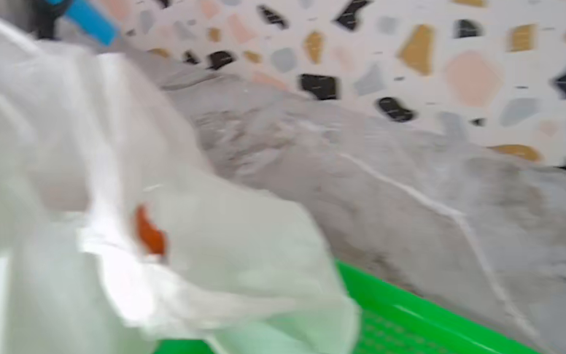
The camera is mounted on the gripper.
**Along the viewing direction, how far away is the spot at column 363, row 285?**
About 0.350 m

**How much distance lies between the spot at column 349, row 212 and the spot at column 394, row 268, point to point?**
About 0.077 m

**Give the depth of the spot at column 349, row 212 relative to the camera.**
About 0.532 m

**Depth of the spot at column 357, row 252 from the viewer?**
About 0.496 m

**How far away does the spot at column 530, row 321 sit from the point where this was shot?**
About 0.452 m

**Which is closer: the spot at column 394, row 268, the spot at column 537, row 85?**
The spot at column 394, row 268

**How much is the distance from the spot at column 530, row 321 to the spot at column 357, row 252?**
About 0.151 m

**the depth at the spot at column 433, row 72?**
About 0.618 m

